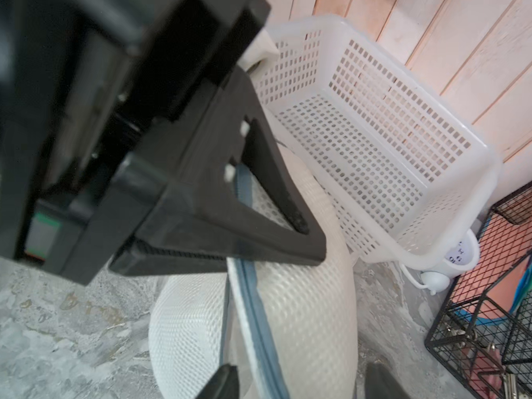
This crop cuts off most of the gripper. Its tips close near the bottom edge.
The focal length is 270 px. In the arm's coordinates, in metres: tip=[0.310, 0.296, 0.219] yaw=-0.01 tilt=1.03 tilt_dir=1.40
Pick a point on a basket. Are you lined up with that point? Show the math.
Basket: pixel (404, 168)
Spot straight below the gripper: (251, 392)
Gap right in the image ~ 0.230 m
Gap up in the image ~ 0.320 m
Image right, in the arm's axes = (cos(yaw), sin(yaw)) = (cos(-0.01), sin(-0.01)) = (1.000, -0.010)
Image up, in the arm's axes = (-sin(yaw), cos(yaw)) = (0.010, 1.000)
Move = gap right * image right + gap up * image up = 0.230 * (1.000, -0.010) + 0.320 * (0.010, 1.000) = (0.233, 0.318) m
Goal = tip + move = (0.310, 0.296) + (0.233, 0.318) = (0.543, 0.614) m
Distance to move = sqrt(0.233**2 + 0.318**2) = 0.394 m
Lined up (within 0.02 m)? 0.394 >= 0.02, so no
